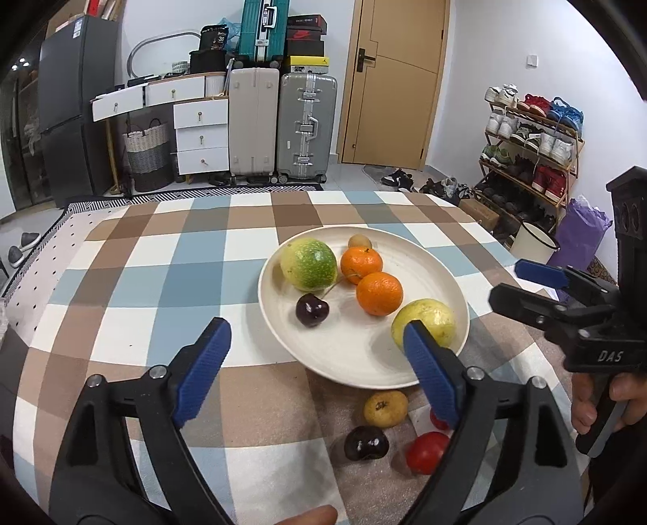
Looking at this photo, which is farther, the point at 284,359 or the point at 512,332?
the point at 512,332

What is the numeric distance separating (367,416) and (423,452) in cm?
4.7

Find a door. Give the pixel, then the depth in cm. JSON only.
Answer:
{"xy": [392, 81], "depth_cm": 177.1}

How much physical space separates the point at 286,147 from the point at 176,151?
2.651 ft

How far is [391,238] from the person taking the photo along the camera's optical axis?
293 mm

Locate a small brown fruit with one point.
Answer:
[360, 241]

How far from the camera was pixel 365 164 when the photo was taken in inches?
88.80

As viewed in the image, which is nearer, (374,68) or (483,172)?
(483,172)

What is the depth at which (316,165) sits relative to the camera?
1.60 m

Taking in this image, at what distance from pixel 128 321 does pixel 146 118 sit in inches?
74.67

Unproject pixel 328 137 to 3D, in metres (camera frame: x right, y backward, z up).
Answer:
(0.075, -1.497, 0.753)

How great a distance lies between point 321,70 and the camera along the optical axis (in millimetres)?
1322

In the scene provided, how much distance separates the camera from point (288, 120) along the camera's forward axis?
1.38 metres

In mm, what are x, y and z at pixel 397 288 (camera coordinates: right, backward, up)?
(70, -210, -30)

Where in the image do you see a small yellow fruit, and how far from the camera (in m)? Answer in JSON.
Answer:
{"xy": [385, 408], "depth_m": 0.133}

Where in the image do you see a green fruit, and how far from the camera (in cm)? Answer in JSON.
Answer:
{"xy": [309, 265], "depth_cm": 21.1}

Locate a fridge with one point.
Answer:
[73, 101]

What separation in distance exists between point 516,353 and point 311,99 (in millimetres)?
1562

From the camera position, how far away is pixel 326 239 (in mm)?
290

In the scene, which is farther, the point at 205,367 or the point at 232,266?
the point at 232,266

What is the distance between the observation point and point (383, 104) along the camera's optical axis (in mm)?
1903

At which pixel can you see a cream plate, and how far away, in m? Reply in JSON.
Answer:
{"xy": [425, 259], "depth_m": 0.271}

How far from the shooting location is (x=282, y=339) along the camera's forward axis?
0.18 meters
